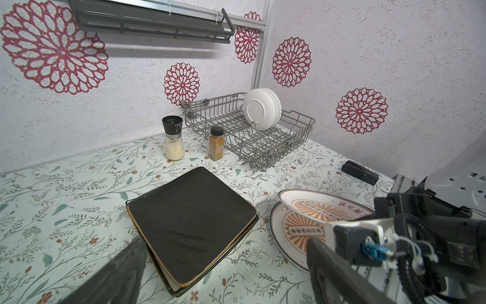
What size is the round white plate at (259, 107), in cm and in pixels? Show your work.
Real size ~ 17.7 cm
Edge pixels: (251, 90), (267, 128)
Size in pixels = sqrt((267 - 251)**2 + (128 - 90)**2) = 41 px
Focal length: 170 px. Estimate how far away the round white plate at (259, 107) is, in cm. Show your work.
Depth = focal length * real size / size in pixels = 170 * 17.7 / 41 = 73.4 cm
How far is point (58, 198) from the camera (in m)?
0.415
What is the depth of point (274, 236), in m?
0.367
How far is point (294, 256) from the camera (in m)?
0.345
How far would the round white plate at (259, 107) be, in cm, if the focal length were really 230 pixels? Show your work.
Depth = focal length * real size / size in pixels = 230 * 17.7 / 41 = 99.3 cm
